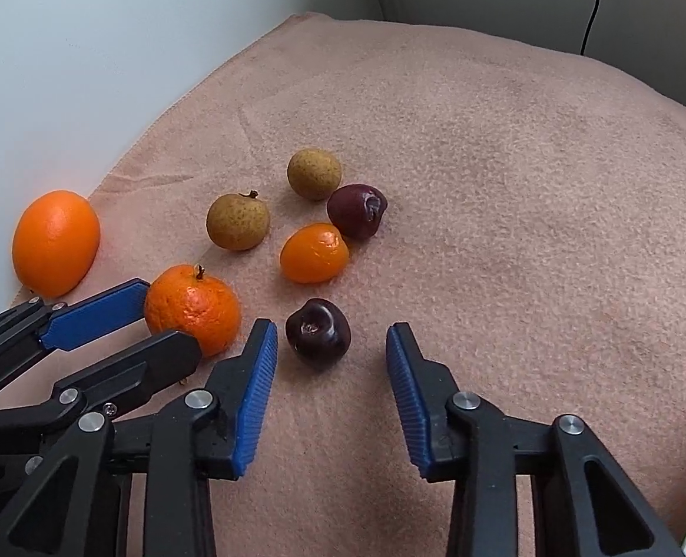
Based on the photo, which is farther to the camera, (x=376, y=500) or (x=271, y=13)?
(x=271, y=13)

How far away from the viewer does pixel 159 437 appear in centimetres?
6.4

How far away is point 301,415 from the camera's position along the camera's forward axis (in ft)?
0.415

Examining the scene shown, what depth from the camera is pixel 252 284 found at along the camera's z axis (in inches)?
6.33

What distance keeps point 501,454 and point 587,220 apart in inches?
4.30

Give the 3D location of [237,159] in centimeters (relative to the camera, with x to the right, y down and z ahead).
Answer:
(-6.5, -7.2, 20.6)

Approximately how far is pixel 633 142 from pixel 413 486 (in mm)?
184

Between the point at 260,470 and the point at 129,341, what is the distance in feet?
0.330

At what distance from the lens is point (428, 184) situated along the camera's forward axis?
6.21 inches

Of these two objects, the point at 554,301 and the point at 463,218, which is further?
the point at 463,218

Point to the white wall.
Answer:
(31,15)

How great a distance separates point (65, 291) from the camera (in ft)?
0.639

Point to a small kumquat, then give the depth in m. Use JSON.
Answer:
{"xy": [314, 254], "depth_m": 0.141}

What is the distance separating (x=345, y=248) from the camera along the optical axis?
0.472ft

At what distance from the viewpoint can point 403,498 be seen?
0.103m

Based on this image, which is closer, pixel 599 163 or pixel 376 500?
pixel 376 500

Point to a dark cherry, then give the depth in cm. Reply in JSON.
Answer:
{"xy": [318, 333], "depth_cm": 12.4}

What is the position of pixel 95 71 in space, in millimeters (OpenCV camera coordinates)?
(-183, -147, 187)

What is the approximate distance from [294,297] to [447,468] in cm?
10.0

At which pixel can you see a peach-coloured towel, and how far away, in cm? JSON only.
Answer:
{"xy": [532, 198], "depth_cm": 13.7}

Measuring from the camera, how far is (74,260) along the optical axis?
0.625 feet
